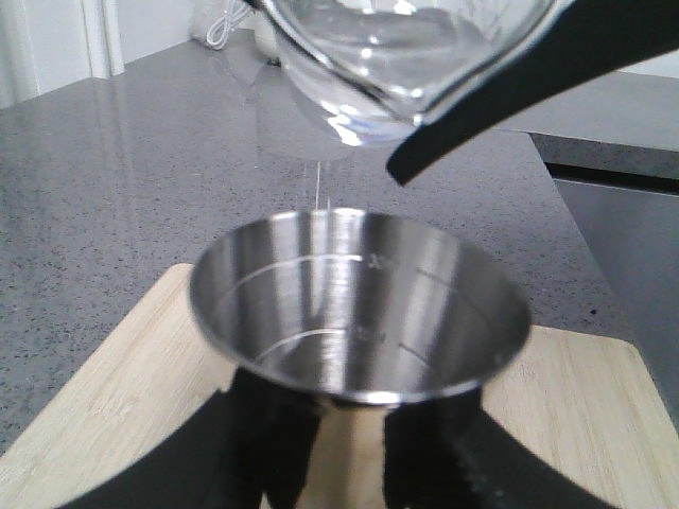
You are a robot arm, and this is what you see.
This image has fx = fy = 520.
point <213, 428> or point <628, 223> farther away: point <628, 223>
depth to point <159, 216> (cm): 41.8
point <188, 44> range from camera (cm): 103.0
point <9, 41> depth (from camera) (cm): 63.3
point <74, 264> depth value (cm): 35.1
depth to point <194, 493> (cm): 6.6
